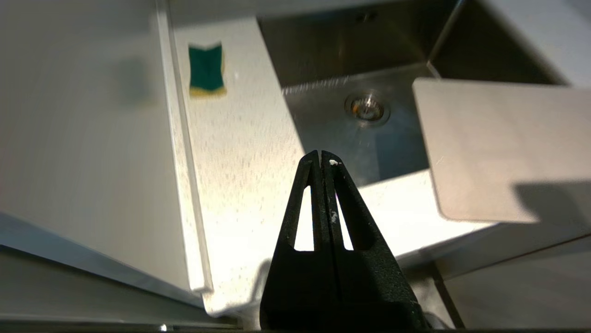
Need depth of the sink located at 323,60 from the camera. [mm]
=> around 733 mm
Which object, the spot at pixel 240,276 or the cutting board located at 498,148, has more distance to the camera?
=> the cutting board located at 498,148
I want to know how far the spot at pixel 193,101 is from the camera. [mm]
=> around 466 mm
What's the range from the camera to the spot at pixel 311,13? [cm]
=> around 61.5 cm
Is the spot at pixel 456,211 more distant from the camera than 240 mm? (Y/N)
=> Y
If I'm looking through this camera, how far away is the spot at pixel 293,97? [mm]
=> around 776 mm
